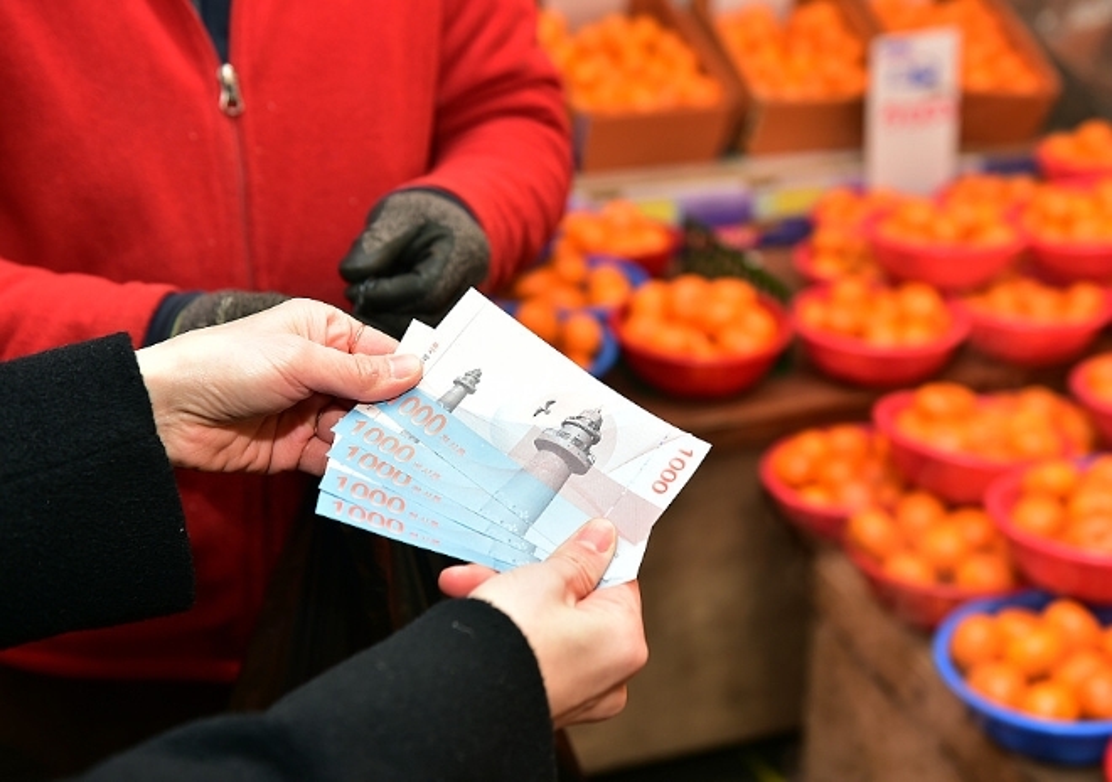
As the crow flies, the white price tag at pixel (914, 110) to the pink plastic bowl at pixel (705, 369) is 2.4 ft.
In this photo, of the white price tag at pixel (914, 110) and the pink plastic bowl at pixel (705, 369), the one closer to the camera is the pink plastic bowl.
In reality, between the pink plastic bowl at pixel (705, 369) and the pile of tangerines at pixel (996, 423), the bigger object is the pile of tangerines.
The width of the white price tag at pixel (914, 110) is 0.5 ft.
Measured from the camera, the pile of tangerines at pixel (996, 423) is 7.0 ft away.
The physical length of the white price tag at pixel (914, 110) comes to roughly 0.8 ft.
